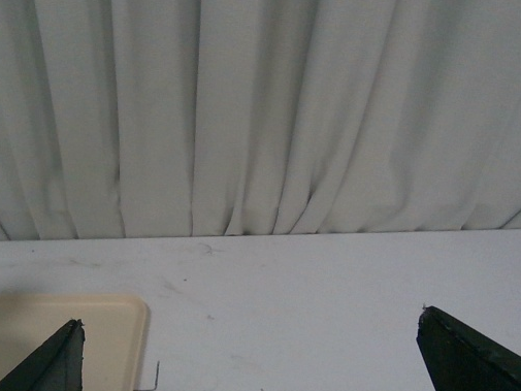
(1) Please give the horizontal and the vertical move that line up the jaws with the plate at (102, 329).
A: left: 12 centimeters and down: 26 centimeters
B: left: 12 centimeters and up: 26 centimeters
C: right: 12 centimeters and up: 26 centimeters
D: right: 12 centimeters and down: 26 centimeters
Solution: A
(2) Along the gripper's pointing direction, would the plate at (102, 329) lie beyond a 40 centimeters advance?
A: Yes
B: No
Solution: B
